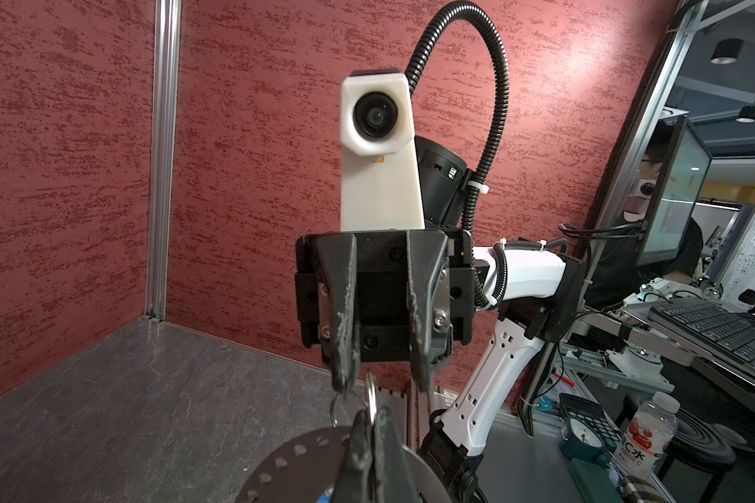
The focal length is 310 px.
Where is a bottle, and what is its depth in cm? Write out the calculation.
Pixel: (650, 433)
Endpoints: (626, 473), (670, 396)
Apparent size = √((670 - 626)² + (473 - 396)²) = 89 px
Actual size ≈ 18.0 cm
Depth = focal length × actual size / apparent size = 310 × 18.0 / 89 = 62.7 cm
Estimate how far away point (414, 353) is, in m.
0.105
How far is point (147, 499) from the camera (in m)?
0.451
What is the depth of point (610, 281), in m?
0.689
